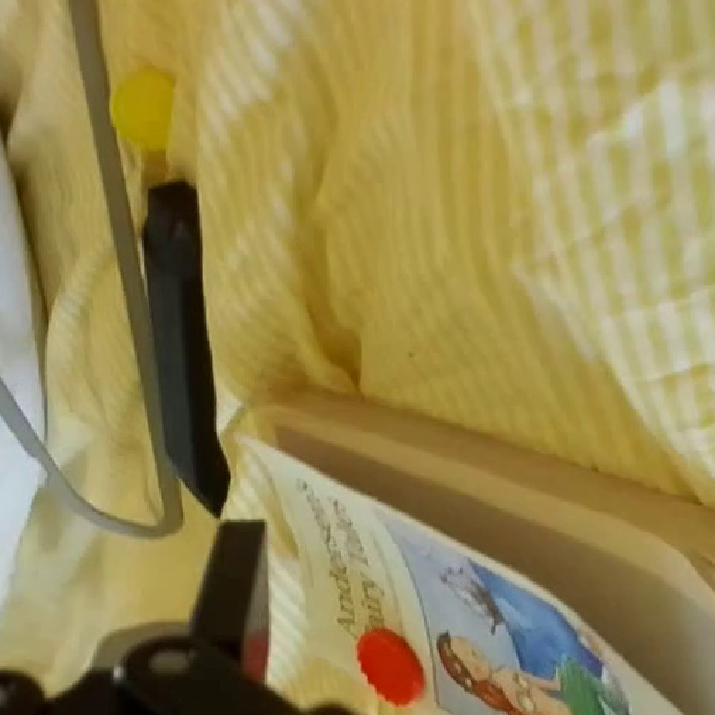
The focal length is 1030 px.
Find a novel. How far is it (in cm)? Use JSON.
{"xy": [542, 601], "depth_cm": 31.0}
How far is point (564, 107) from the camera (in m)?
0.24
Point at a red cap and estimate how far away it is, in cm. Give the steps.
Pixel: (385, 657)
Edge pixels: (368, 632), (413, 700)
Size in the image = sqrt((413 - 368)^2 + (700 - 632)^2) = 82 px
True size: about 3.2 cm
Depth = focal length * true size / size in the image = 1030 * 3.2 / 82 = 40.2 cm
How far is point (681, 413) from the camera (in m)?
0.26
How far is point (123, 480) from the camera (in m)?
0.60
